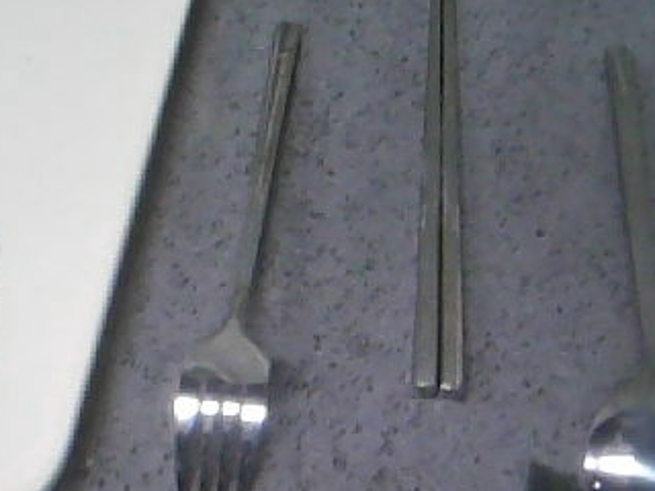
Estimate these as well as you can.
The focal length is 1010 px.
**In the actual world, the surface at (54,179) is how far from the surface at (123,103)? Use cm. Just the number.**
3.8

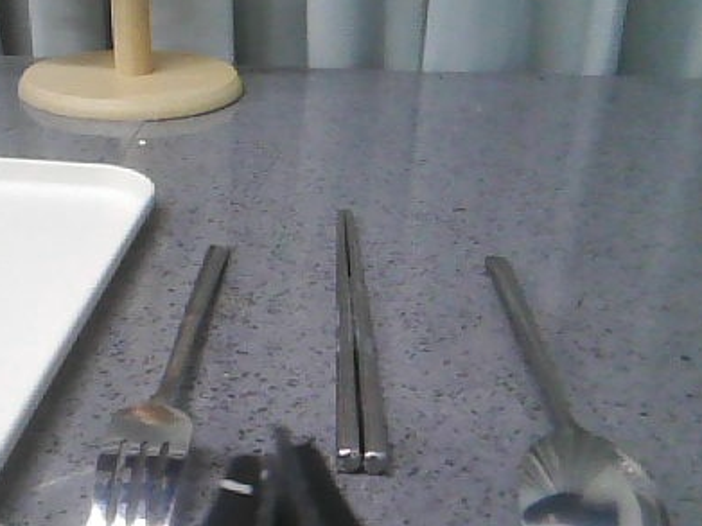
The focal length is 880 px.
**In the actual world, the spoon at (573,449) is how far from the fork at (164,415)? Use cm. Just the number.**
11.8

